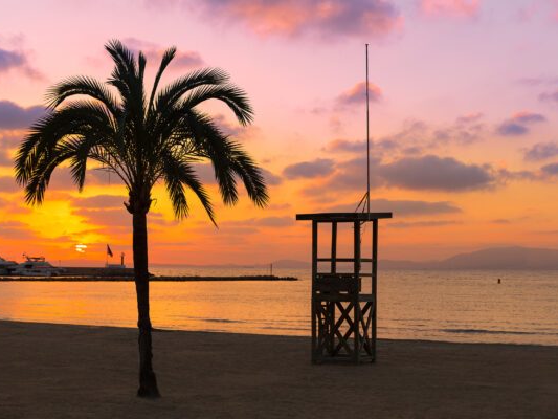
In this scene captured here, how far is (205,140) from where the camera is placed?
13.9 meters

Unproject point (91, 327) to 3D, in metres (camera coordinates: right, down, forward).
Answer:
(-9.30, 5.84, 31.47)

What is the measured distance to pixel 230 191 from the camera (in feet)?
46.9

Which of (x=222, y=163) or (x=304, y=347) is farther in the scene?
(x=304, y=347)

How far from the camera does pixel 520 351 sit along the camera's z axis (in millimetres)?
23107

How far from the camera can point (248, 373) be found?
17.8 metres

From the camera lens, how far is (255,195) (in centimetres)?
1470

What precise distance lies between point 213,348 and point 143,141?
1190 centimetres

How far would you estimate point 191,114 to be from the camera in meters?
13.9

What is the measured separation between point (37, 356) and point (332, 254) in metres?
10.2

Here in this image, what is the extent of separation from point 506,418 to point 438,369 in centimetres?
612

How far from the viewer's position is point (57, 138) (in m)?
13.4

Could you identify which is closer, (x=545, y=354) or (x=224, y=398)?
(x=224, y=398)

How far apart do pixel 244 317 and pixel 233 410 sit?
4214 cm

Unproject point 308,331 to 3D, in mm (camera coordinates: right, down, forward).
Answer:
(1891, 7883, 41262)

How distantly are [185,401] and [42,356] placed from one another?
353 inches

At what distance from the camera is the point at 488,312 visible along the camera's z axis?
67.6 meters

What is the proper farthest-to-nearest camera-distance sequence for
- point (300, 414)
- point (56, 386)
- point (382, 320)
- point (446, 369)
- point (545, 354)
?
point (382, 320) > point (545, 354) > point (446, 369) > point (56, 386) > point (300, 414)

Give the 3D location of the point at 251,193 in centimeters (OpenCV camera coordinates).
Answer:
(-63, -37, 1471)

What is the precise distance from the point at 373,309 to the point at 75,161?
373 inches

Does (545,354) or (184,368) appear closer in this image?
(184,368)

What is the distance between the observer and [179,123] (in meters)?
14.1

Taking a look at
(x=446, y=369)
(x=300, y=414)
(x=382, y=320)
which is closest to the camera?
(x=300, y=414)
